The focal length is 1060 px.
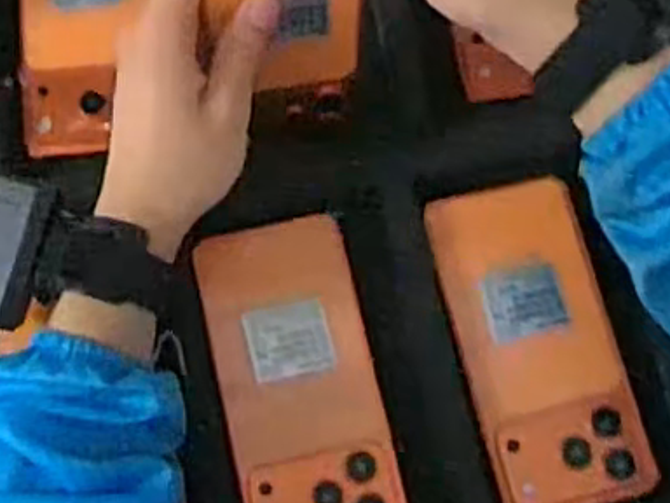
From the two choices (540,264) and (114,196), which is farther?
(540,264)

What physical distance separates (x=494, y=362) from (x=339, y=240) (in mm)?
97

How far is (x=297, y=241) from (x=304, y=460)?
0.357ft

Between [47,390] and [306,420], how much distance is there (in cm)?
13.0

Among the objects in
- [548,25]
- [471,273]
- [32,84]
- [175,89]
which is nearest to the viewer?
[548,25]

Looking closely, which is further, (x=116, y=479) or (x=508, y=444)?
(x=508, y=444)

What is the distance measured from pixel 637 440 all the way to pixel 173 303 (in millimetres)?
230

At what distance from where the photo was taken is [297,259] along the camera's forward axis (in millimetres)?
527

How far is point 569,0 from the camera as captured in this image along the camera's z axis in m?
0.418

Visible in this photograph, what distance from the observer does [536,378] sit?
51.5cm

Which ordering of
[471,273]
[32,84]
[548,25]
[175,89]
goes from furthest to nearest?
1. [32,84]
2. [471,273]
3. [175,89]
4. [548,25]

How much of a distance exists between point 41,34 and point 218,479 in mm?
272

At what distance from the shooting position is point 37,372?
43.5 centimetres

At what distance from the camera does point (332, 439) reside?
50.0cm

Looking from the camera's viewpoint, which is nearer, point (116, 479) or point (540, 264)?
point (116, 479)

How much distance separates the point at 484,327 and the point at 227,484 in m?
0.146

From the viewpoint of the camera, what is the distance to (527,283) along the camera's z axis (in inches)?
20.70

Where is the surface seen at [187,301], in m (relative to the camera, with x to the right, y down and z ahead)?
(-0.072, 0.024, 0.515)

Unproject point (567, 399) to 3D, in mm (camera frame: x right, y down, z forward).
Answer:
(112, 71, 513)

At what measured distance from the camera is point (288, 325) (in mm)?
518

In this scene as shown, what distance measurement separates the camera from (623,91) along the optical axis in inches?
16.54

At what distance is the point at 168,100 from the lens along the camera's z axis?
467mm

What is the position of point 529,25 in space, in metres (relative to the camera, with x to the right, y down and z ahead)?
(0.077, -0.089, 0.423)
